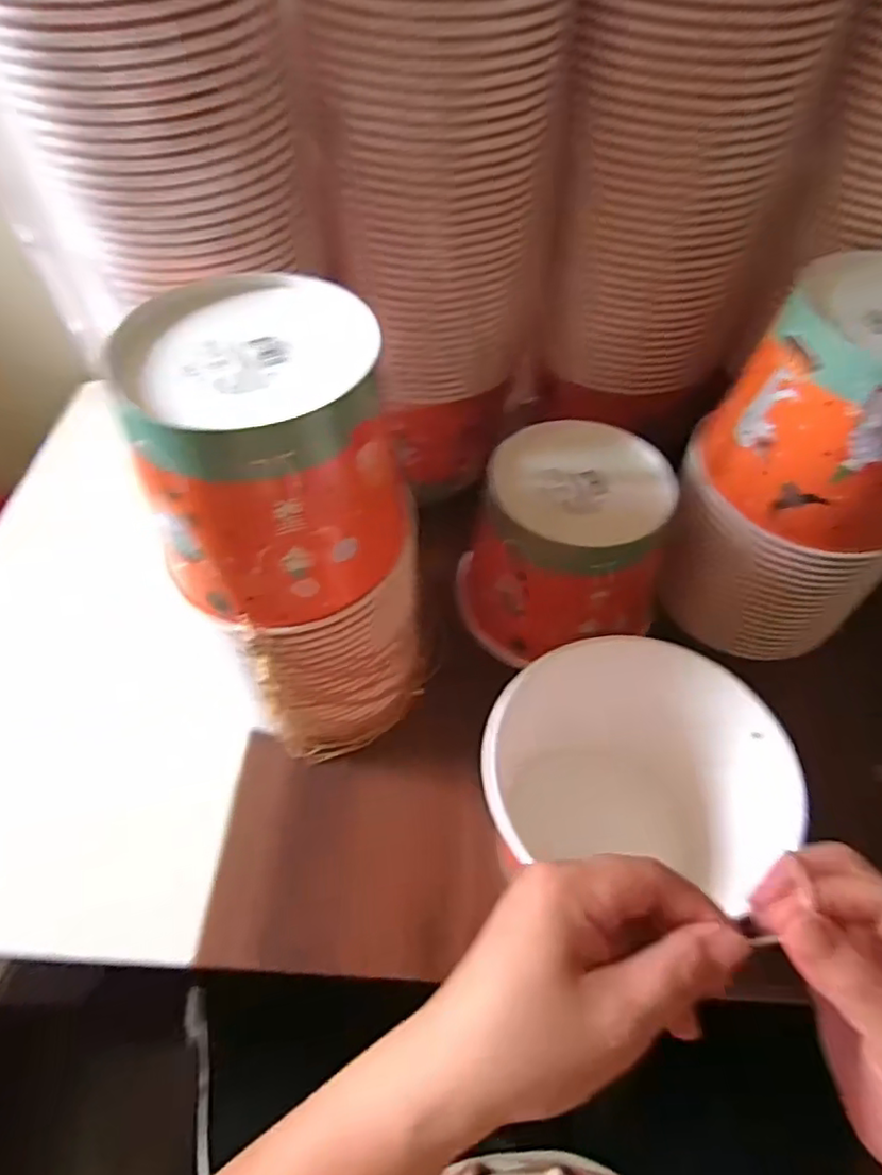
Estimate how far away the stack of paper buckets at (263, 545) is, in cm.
43.2
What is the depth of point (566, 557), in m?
0.454
